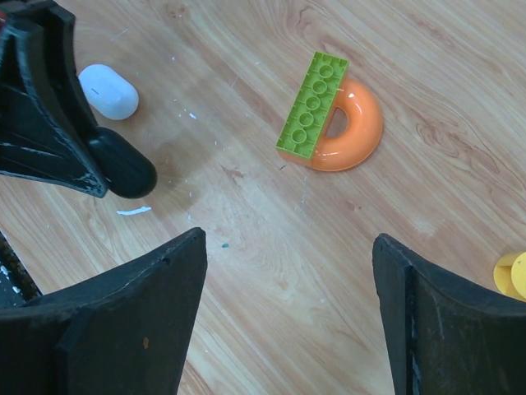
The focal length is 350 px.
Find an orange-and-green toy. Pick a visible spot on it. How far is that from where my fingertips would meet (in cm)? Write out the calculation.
Where the fingertips would meet: pixel (288, 238), depth ≈ 14.9 cm
Orange-and-green toy: pixel (329, 90), depth ≈ 30.8 cm
Forward = object depth - fingertip depth = 30.8 - 14.9 = 15.9 cm
Right of the fingertips ≈ 2.9 cm
Down from the fingertips ≈ -10.9 cm
Straight-line distance = sqrt(forward^2 + right^2 + down^2) = sqrt(15.9^2 + 2.9^2 + (-10.9)^2) = 19.5 cm
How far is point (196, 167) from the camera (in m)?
0.334
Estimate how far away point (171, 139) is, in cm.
34.3
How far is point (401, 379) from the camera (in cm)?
10.5
